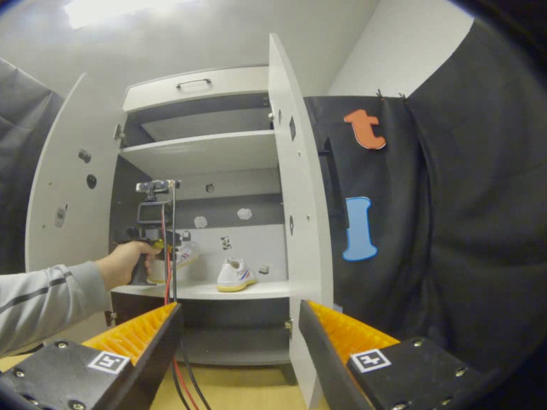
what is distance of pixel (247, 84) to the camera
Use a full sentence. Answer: Pixel (247, 84) is at a depth of 0.658 m.
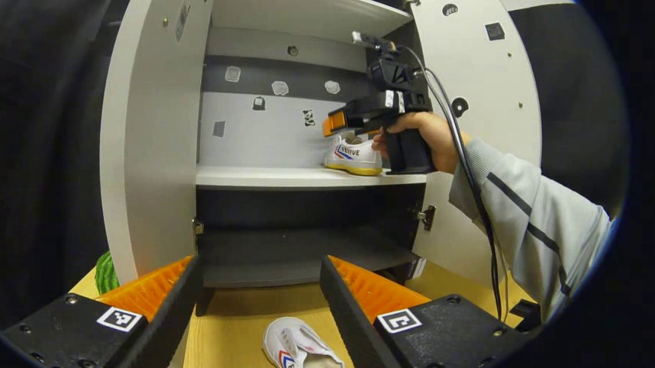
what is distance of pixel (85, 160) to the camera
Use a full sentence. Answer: Pixel (85, 160) is at a depth of 0.493 m.
